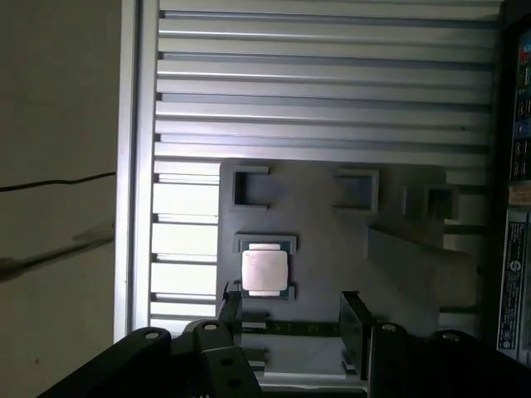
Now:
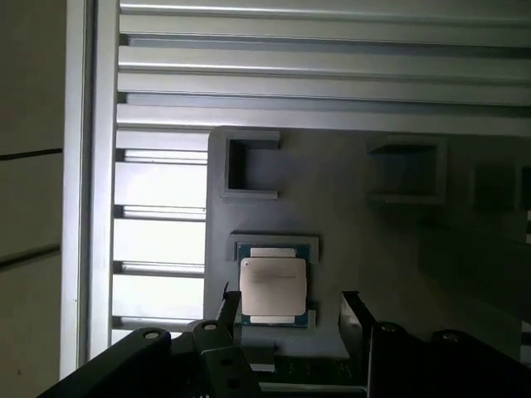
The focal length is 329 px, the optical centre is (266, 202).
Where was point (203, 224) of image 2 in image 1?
[216, 227]
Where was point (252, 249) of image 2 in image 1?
[250, 245]
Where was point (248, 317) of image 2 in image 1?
[247, 291]
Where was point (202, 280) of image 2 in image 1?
[215, 267]
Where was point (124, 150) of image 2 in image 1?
[159, 174]
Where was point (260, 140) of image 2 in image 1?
[256, 172]
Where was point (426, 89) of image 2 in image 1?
[373, 131]
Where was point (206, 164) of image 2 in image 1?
[218, 184]
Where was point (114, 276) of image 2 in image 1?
[152, 264]
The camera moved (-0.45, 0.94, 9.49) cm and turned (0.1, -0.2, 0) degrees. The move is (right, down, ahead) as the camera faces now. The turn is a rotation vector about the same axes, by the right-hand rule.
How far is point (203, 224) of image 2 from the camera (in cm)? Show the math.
Same point in image 1: (216, 227)
Lens distortion: small
Corrected for the turn = (216, 227) rotated by (-0.1, 0.2, 0) degrees = (217, 228)
Disparity in x = 217 - 203 = 14 px
Pixels from centre = 217 - 266 = -49 px
Depth = (focal length * move right - pixels from centre * move ahead) / disparity = (329 * (-0.45) - (-49) * 9.49) / 14 = (-148.05 - (-465.01)) / 14 = 316.96 / 14 = 22.6 cm
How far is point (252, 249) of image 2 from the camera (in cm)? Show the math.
Same point in image 1: (250, 245)
Lens distortion: small
Corrected for the turn = (250, 245) rotated by (-0.1, 0.2, 0) degrees = (251, 246)
Disparity in y = 246 - 249 = -3 px, too small to triangulate
Depth by eye ≈ 20.9 cm
